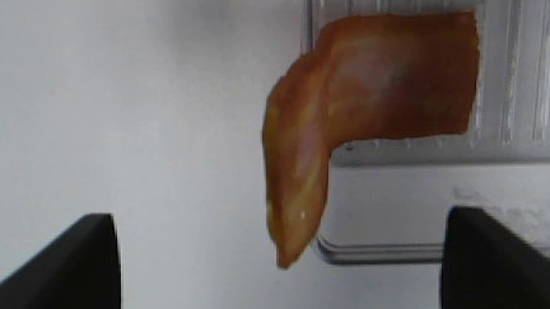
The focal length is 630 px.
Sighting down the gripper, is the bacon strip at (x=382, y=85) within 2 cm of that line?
No.
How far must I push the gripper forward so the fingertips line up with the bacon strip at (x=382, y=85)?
Roughly 9.6 cm.
